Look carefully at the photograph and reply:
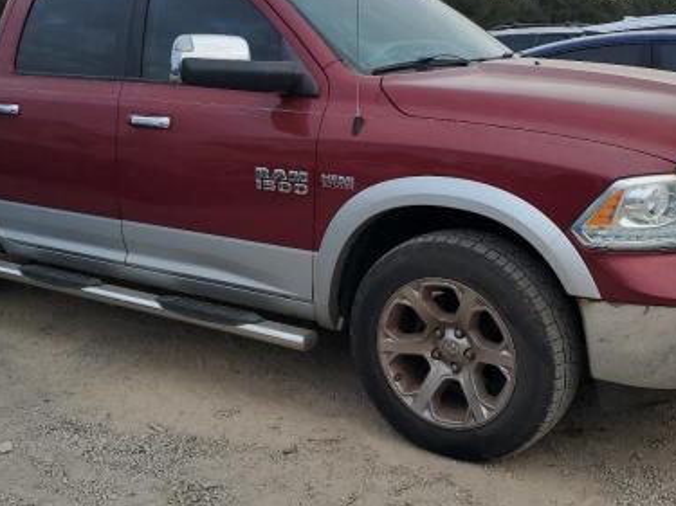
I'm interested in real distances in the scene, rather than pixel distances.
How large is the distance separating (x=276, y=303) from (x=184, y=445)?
694mm

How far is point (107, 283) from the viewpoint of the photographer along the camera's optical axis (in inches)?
187

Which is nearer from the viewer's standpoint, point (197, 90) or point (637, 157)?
point (637, 157)

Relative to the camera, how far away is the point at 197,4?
434cm

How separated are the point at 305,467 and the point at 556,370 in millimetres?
1025

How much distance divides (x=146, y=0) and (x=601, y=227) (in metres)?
2.49

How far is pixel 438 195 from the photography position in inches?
136

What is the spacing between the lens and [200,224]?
418 centimetres

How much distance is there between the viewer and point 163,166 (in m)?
4.25

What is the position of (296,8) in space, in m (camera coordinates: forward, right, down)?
(4.04, -0.18, -1.05)

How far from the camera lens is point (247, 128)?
3970 millimetres

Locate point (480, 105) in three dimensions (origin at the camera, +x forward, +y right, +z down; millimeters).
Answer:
(3501, 520, -541)

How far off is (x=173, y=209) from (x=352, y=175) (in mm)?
984

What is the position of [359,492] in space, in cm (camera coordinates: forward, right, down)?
(346, 8, 85)

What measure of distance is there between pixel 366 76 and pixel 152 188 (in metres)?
1.15

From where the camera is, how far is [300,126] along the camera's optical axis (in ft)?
12.5

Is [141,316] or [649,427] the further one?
[141,316]

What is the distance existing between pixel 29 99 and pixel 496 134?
8.47 ft

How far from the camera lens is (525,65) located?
4.22 m

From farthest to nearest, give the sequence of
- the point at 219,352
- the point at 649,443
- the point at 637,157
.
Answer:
the point at 219,352, the point at 649,443, the point at 637,157

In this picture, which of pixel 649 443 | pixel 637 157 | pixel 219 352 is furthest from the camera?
pixel 219 352

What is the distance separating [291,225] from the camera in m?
3.90

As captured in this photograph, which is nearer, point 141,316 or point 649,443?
point 649,443
